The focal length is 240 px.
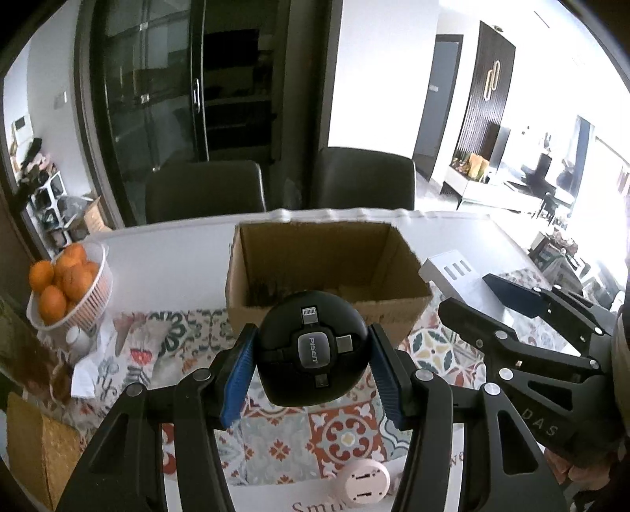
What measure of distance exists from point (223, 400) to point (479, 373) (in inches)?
17.71

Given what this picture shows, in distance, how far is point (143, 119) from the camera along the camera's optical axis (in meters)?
0.994

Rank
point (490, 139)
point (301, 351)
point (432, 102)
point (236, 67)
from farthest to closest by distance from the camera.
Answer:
point (432, 102), point (490, 139), point (236, 67), point (301, 351)

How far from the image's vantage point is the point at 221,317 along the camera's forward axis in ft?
1.282

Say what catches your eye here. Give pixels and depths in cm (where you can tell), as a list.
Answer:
- patterned runner (339, 433): 27.2 cm
- round black PISEN cable adapter (313, 351)
- cardboard box (327, 275): 41.9 cm

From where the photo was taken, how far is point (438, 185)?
8.615 feet

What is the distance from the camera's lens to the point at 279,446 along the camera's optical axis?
0.832 feet

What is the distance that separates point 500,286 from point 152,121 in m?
1.681

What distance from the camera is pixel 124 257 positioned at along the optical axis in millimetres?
468

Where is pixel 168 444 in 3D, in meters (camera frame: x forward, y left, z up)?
(0.225, 0.201, -0.248)

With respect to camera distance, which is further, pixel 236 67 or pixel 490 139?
pixel 490 139

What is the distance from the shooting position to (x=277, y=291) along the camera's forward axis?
16.15 inches

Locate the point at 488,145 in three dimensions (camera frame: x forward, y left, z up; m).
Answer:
(2.126, -2.180, 1.517)

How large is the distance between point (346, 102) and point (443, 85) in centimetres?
253.0

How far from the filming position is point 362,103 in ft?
3.722

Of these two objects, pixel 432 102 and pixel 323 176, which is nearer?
pixel 323 176

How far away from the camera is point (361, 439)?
26.6cm

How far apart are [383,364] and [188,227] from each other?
61.1 centimetres
